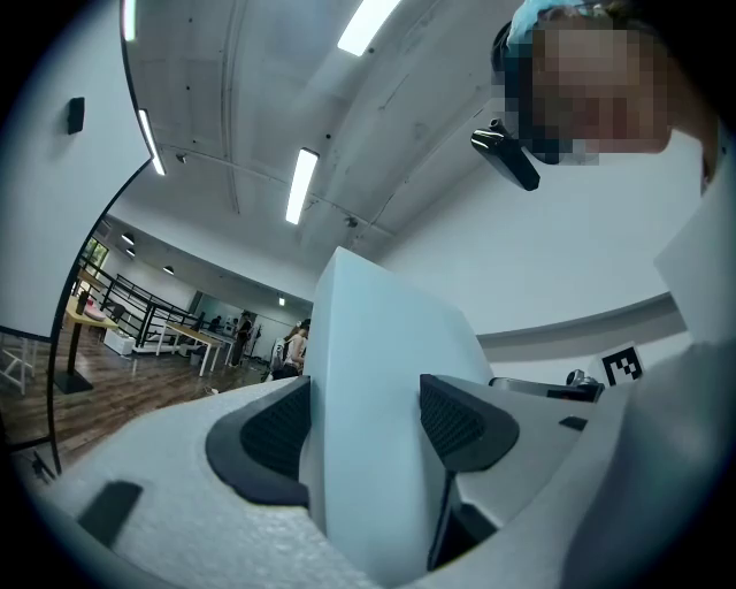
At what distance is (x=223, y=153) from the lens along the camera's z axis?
6.139ft

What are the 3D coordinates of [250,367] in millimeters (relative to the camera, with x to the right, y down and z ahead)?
(-3901, 2752, 5034)

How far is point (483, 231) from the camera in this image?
3.810 ft

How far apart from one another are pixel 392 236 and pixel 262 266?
8.354 feet

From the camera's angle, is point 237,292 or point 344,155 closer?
point 344,155

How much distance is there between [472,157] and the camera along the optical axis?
1357 mm

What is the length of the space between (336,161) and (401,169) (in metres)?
0.797

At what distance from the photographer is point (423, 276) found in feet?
5.403

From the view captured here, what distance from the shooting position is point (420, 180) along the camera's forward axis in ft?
5.809

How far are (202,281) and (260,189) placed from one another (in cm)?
445.4

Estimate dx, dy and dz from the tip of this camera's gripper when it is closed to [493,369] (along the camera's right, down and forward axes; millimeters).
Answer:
(796, 455, 755)

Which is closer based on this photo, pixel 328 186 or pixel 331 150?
pixel 331 150

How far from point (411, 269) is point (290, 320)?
5.077 m

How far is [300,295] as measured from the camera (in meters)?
3.366

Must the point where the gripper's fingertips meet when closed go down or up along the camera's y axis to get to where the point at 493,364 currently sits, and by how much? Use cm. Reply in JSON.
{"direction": "down", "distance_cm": 42.4}

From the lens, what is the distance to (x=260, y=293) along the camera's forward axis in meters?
5.521

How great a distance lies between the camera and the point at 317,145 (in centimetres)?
183.0

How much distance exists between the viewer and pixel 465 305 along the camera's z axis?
1108mm

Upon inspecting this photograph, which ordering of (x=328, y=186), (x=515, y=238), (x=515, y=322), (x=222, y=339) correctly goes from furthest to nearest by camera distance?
(x=222, y=339), (x=328, y=186), (x=515, y=238), (x=515, y=322)

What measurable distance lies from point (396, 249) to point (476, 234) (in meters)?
1.301

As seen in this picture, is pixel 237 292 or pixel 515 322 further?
pixel 237 292

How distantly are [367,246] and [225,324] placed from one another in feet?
18.224

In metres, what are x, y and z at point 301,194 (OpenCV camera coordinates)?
(-0.751, -1.129, 1.901)

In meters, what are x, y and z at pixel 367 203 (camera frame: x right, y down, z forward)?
(0.056, -1.273, 2.451)

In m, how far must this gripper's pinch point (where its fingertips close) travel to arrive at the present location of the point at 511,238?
1.324

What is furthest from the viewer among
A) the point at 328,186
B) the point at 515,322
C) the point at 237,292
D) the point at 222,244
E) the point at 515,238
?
the point at 237,292

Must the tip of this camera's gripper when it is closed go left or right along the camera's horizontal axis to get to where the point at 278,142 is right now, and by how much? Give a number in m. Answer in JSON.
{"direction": "left", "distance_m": 1.171}
